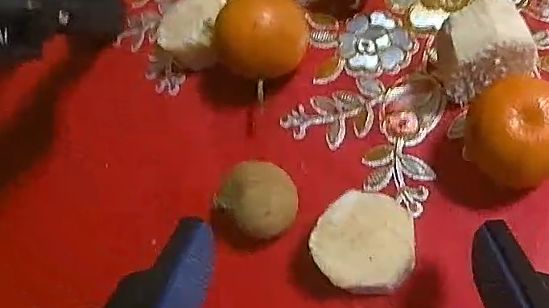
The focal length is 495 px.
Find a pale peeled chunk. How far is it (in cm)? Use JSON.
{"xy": [363, 241], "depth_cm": 13.6}
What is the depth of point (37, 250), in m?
0.179
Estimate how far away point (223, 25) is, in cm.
16.4
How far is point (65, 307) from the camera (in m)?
0.165
